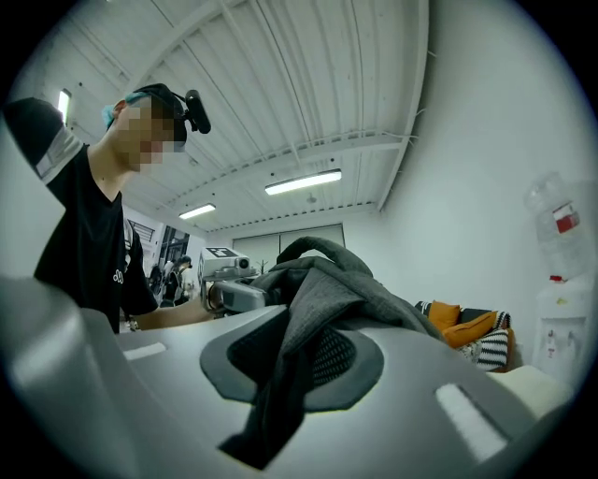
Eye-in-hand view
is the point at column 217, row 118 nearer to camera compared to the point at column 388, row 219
yep
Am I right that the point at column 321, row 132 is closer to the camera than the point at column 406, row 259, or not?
yep
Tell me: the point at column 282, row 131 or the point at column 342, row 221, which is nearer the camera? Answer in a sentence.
The closer one is the point at column 282, row 131.
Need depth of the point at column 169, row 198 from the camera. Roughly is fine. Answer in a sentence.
The camera is 2.6m from the point at column 169, row 198.
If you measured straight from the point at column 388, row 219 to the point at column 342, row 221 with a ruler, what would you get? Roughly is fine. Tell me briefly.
About 1.1m.
